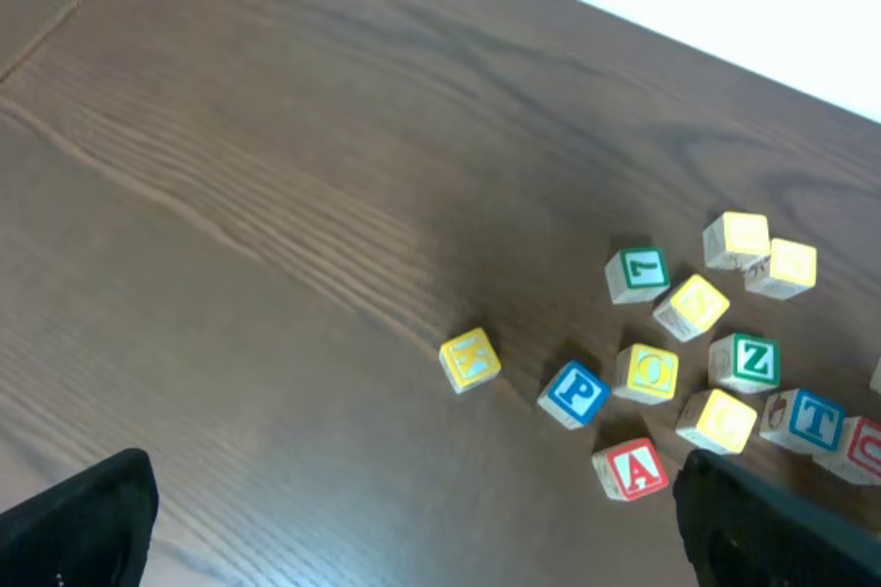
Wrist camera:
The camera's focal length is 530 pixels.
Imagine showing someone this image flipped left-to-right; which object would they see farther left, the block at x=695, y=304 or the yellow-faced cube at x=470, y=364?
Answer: the block
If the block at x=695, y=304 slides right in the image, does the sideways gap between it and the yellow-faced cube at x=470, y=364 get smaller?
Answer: no
